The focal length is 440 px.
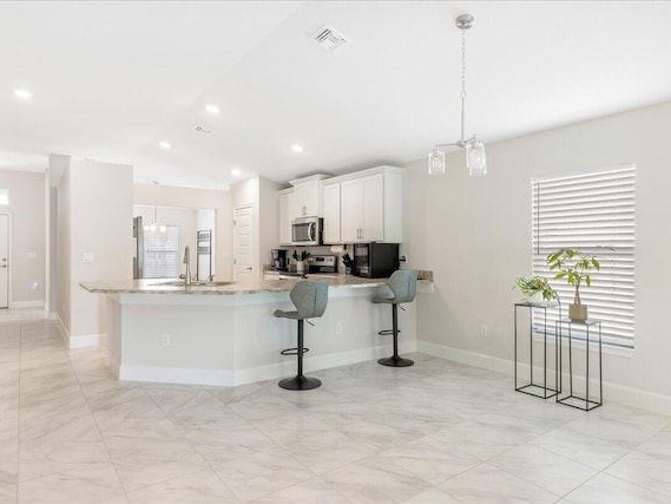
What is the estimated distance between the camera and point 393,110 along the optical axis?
4.20 meters

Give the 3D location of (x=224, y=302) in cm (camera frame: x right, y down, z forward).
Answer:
(-103, 47, 407)

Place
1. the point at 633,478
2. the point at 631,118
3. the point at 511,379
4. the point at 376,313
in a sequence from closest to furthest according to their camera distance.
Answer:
the point at 633,478 → the point at 631,118 → the point at 511,379 → the point at 376,313

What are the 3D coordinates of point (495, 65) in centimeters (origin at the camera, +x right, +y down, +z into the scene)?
(117, -136, 320)

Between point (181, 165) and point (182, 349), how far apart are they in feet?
14.0

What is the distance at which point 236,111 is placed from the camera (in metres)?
4.91

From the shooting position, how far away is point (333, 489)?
2312 millimetres

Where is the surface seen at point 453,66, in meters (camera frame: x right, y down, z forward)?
(0.89, -1.40, 3.31)

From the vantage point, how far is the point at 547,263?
4072mm

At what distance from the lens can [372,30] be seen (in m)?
3.05

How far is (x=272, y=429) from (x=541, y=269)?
2.88 metres

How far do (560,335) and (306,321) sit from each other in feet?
7.97

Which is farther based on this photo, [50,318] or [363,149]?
[50,318]

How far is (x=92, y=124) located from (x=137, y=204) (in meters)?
3.17

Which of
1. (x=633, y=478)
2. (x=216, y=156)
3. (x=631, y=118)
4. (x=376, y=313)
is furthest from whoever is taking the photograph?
(x=216, y=156)

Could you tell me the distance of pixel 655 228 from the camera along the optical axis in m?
3.40

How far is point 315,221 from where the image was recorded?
646cm

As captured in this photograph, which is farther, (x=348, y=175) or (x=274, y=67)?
(x=348, y=175)

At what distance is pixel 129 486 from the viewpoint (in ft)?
7.56

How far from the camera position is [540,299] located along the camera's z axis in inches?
167

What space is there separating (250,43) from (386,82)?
1.15m

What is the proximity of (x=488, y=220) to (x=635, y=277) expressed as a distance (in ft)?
4.77
